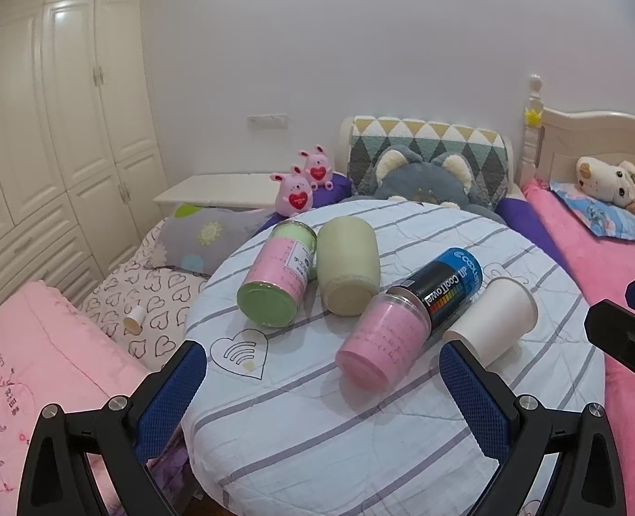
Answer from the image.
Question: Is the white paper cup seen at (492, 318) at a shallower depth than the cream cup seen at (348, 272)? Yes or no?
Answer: Yes

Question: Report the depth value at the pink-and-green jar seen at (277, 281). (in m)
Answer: 0.279 metres

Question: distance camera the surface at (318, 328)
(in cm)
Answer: 30.2 centimetres

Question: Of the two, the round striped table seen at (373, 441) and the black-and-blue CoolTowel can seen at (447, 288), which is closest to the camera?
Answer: The round striped table

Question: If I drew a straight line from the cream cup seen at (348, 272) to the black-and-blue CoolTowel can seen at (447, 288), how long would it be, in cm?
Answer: 10.3 centimetres

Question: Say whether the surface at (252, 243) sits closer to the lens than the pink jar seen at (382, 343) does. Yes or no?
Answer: No

